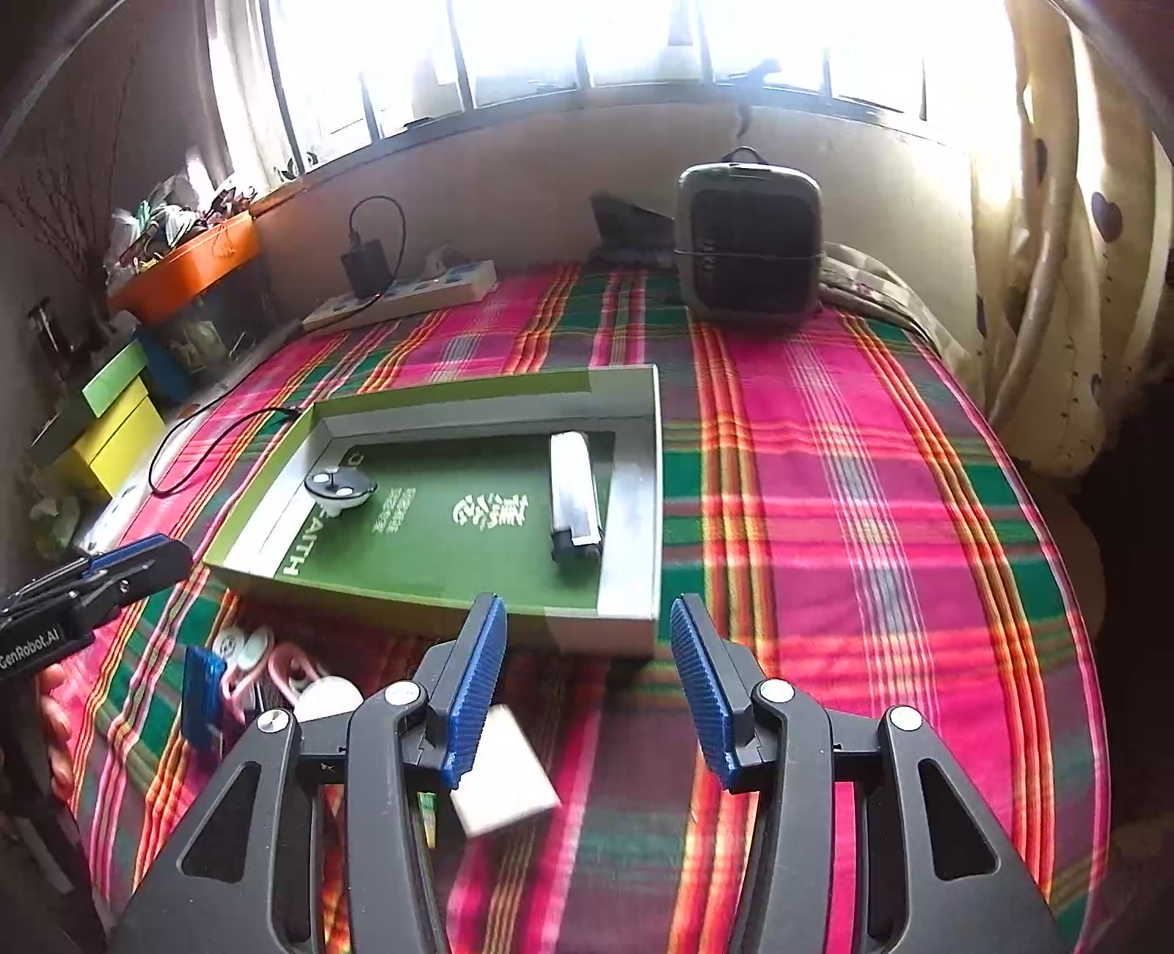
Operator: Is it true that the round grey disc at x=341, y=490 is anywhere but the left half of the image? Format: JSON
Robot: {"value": "no"}
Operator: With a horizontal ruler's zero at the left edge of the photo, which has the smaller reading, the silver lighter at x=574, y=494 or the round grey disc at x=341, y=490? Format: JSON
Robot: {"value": "the round grey disc"}
